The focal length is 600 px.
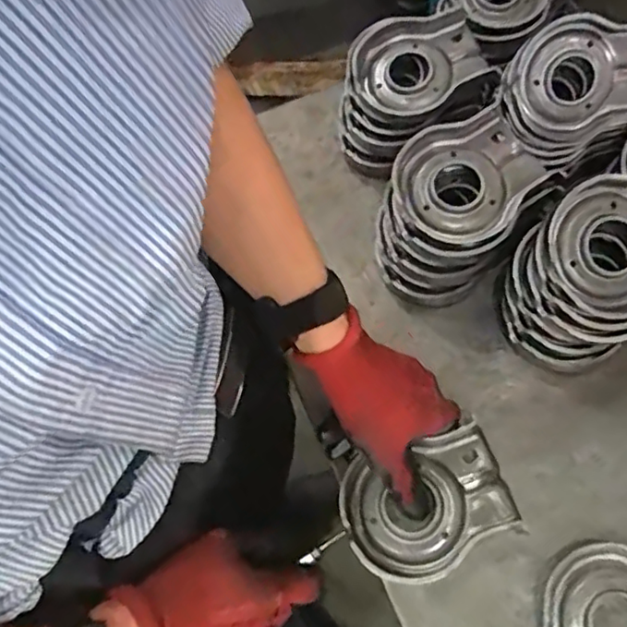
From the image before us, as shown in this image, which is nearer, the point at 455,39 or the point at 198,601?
the point at 198,601

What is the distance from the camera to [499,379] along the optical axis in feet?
1.661

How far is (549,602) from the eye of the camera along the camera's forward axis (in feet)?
1.355

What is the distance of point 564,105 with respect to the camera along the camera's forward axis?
0.531 meters

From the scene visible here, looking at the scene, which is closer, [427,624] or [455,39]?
[427,624]

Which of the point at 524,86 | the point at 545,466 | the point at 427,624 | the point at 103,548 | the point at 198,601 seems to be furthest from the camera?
the point at 524,86

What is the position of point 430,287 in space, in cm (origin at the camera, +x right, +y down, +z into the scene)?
(10.4, -2.3, 52.4)

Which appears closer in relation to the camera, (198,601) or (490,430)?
(198,601)

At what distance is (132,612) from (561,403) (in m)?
0.352

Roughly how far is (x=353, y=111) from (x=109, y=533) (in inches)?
16.86

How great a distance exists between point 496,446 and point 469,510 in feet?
0.208

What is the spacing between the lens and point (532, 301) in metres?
0.474

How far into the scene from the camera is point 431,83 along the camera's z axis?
547 mm

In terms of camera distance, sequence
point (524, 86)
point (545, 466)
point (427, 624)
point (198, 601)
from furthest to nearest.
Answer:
1. point (524, 86)
2. point (545, 466)
3. point (427, 624)
4. point (198, 601)

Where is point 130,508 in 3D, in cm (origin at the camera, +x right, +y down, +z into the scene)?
(-10.2, 10.9, 34.4)

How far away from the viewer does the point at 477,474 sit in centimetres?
46.5

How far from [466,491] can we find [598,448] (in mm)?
119

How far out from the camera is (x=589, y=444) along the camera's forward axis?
0.476 meters

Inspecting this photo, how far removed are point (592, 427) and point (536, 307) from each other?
113 mm

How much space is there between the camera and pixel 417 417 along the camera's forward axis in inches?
16.17

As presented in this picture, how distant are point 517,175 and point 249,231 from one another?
26.3 centimetres

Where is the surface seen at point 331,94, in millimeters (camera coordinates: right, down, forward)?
(21, -256, 689)

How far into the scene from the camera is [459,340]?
0.528m
